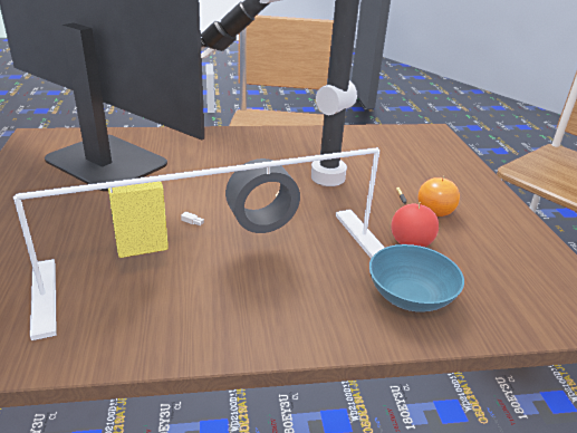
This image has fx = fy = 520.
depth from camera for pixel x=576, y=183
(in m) About 1.825 meters.
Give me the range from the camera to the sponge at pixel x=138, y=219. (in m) About 0.723 meters.
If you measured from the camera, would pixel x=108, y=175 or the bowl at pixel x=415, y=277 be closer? The bowl at pixel x=415, y=277.
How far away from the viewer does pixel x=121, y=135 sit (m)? About 1.218 meters.
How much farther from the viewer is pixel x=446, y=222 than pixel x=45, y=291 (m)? About 0.236 meters.
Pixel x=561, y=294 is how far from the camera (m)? About 0.809 meters.
